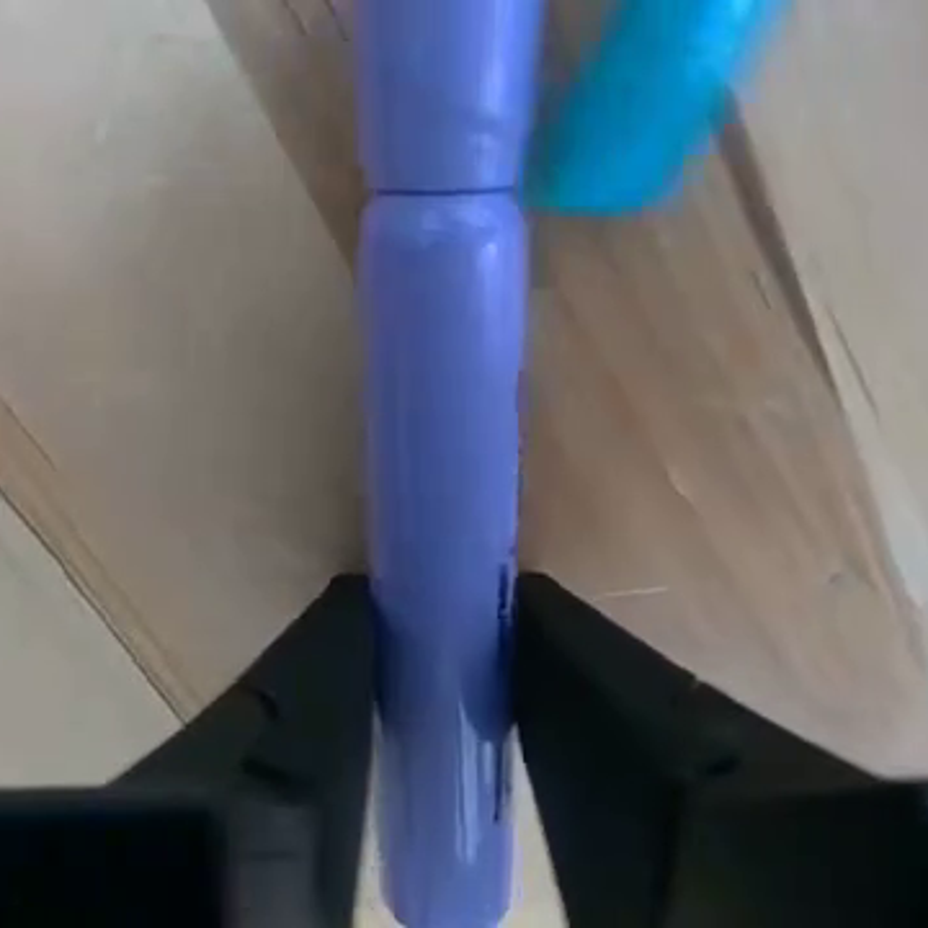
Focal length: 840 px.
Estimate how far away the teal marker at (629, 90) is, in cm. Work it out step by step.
Physical size ~ 1.5 cm
Endpoints: (579, 65), (715, 133)
Apparent size = sqrt((715 - 579)**2 + (133 - 65)**2) = 152 px
Distance = focal length * physical size / apparent size = 840 * 1.5 / 152 = 8.3 cm
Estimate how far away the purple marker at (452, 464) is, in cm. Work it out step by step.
Physical size ~ 1.5 cm
Endpoints: (367, 464), (516, 464)
Apparent size = 516 - 367 = 149 px
Distance = focal length * physical size / apparent size = 840 * 1.5 / 149 = 8.5 cm
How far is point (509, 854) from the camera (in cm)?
10.2
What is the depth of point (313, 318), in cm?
8.9
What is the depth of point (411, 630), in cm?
8.8
